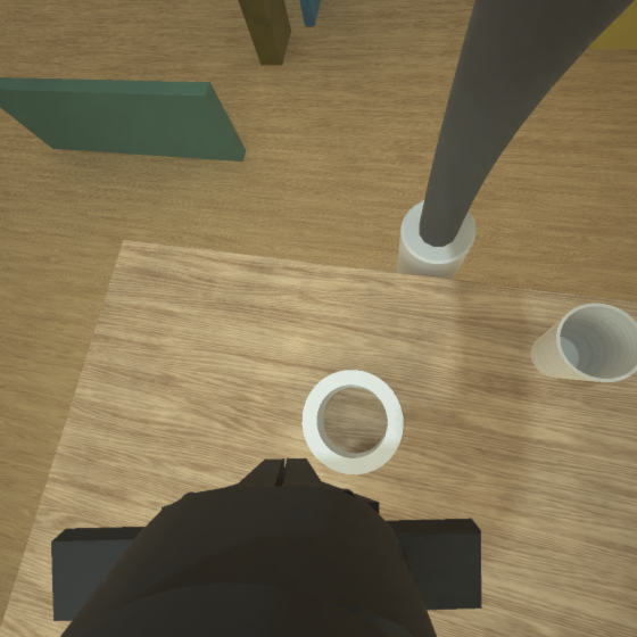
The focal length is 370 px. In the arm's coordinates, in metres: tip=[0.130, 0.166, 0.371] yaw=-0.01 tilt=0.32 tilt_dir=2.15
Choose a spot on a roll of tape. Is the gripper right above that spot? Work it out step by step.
Roll of tape: pixel (320, 433)
Where the gripper would land: (352, 427)
Offset right in the picture ~ -0.032 m
Offset up in the picture ~ -0.004 m
Picture right, in the arm's axes = (cos(yaw), sin(yaw)) = (cos(-0.01), sin(-0.01)) = (1.000, -0.010)
Picture up, in the arm's axes = (-sin(yaw), cos(yaw)) = (0.010, 1.000)
Move = offset right * picture right + offset up * picture up = -0.032 * (1.000, -0.010) + (-0.004) * (0.010, 1.000) = (-0.032, -0.004) m
New position = tip + move = (0.130, 0.166) + (-0.032, -0.004) = (0.098, 0.162) m
Distance to move = sqrt((-0.032)**2 + (-0.004)**2) = 0.032 m
Lined up (within 0.02 m)? 0.032 >= 0.02, so no
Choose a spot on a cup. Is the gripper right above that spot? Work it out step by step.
Cup: pixel (588, 345)
Where the gripper would land: (352, 427)
Offset right in the picture ~ 0.257 m
Offset up in the picture ~ 0.084 m
Picture right, in the arm's axes = (cos(yaw), sin(yaw)) = (cos(-0.01), sin(-0.01)) = (1.000, -0.010)
Picture up, in the arm's axes = (-sin(yaw), cos(yaw)) = (0.010, 1.000)
Move = offset right * picture right + offset up * picture up = 0.257 * (1.000, -0.010) + 0.084 * (0.010, 1.000) = (0.258, 0.081) m
New position = tip + move = (0.130, 0.166) + (0.258, 0.081) = (0.388, 0.247) m
Distance to move = sqrt(0.258**2 + 0.081**2) = 0.270 m
Lined up (within 0.02 m)? 0.270 >= 0.02, so no
